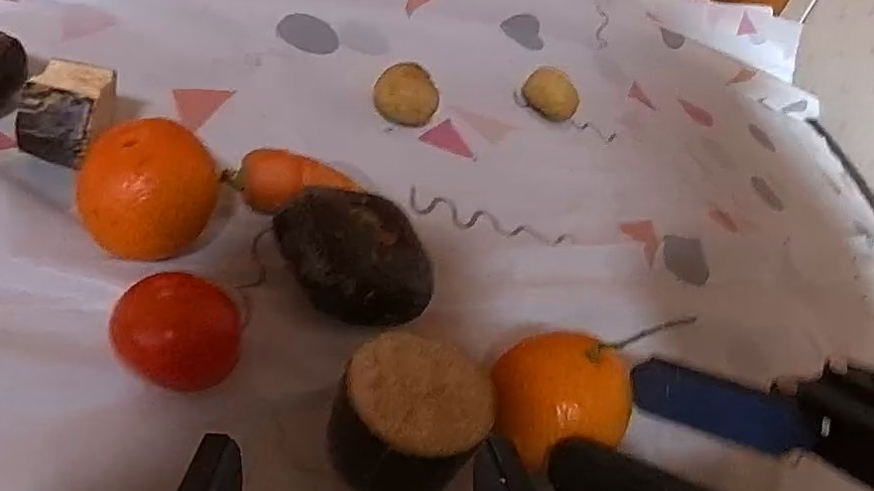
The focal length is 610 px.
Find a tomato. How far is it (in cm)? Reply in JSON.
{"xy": [172, 328], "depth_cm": 12.8}
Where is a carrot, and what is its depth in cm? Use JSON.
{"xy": [271, 176], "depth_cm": 18.0}
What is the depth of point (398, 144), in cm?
23.9
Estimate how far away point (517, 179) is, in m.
0.249
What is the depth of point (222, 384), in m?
0.147
